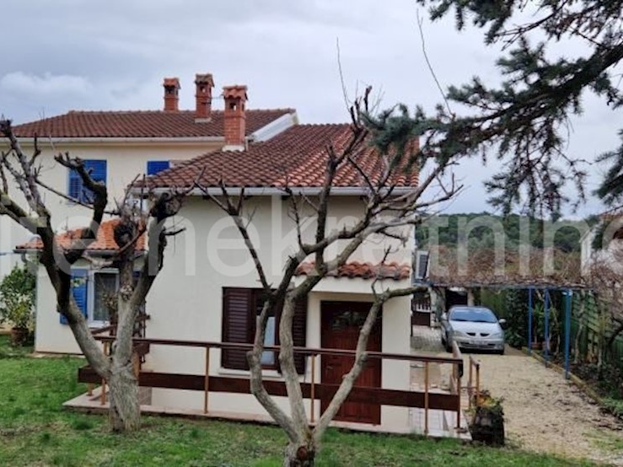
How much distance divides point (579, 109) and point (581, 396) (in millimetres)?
11281

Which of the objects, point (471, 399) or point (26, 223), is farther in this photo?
point (471, 399)

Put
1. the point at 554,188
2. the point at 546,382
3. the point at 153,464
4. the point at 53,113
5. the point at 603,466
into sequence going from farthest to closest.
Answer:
1. the point at 53,113
2. the point at 546,382
3. the point at 603,466
4. the point at 153,464
5. the point at 554,188

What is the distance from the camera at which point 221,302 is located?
38.8 ft

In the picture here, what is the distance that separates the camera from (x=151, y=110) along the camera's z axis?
22.9 metres

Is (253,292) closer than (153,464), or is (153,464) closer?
(153,464)

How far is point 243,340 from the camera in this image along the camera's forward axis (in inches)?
461

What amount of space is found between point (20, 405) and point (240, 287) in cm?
429

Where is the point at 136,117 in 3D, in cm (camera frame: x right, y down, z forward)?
(-608, -404, 2170)

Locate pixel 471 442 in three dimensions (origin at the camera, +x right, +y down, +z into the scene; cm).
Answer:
(239, 313, 964)

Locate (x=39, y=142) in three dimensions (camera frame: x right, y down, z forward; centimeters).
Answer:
(-822, -274, 1864)

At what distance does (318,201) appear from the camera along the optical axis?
37.6 feet

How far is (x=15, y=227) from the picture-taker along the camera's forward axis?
1923 centimetres

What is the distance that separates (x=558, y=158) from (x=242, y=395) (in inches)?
303

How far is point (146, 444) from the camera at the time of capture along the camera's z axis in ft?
27.7

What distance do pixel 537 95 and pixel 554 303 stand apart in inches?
740

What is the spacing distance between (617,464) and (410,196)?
509cm

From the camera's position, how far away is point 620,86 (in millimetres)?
5462

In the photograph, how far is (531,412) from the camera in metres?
12.8

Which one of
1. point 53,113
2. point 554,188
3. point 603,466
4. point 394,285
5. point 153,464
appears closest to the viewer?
point 554,188

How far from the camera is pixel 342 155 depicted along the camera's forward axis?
20.9ft

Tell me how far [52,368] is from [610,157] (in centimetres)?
1241

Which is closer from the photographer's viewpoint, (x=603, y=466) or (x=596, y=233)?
(x=596, y=233)
